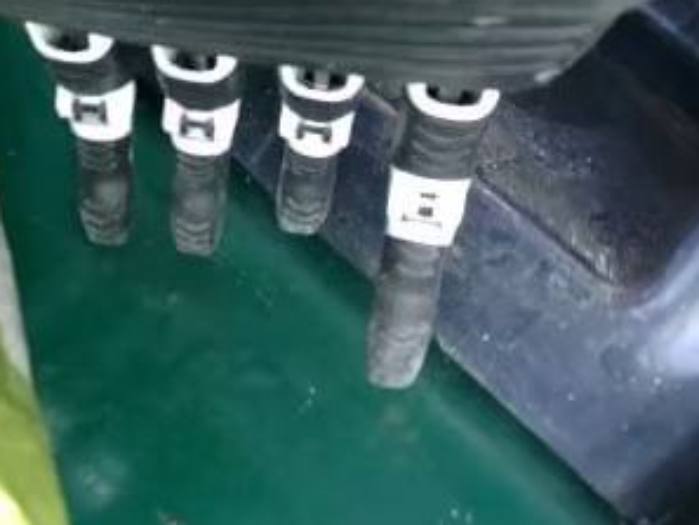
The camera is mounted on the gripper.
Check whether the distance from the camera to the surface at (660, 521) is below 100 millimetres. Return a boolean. False
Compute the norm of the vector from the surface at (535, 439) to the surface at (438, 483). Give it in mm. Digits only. 32
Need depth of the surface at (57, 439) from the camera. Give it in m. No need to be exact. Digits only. 0.15
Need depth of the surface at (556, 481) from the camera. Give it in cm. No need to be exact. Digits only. 21
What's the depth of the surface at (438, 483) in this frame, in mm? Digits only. 192
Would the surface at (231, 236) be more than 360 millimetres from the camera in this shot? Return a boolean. False
